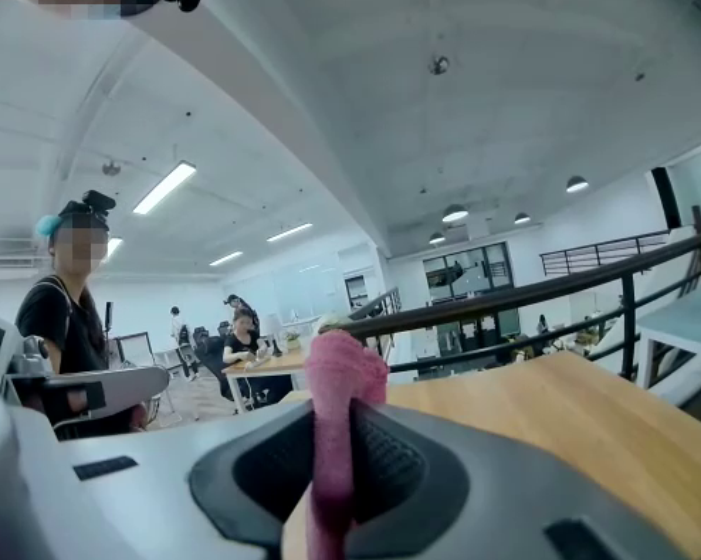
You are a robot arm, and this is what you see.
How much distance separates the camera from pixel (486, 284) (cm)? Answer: The depth is 559.0 cm.
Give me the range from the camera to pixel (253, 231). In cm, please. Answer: I'd estimate 526.3 cm.
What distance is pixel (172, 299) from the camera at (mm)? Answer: Looks like 4372 mm.
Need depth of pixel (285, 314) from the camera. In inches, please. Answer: Roughly 214.9 in.
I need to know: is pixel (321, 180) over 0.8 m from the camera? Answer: Yes
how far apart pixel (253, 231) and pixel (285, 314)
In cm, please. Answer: roughly 237.1 cm
